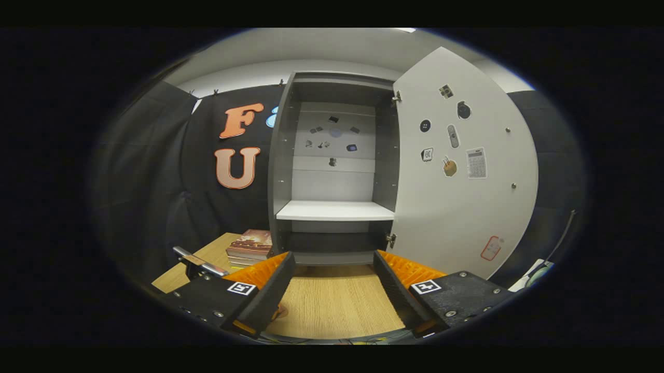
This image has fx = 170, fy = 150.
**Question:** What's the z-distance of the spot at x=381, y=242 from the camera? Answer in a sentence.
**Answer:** Its depth is about 0.654 metres.

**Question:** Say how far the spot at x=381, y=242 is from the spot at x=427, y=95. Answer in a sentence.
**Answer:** It comes to 0.633 metres.

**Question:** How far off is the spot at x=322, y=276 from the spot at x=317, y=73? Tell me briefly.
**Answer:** Roughly 0.882 metres in a straight line.

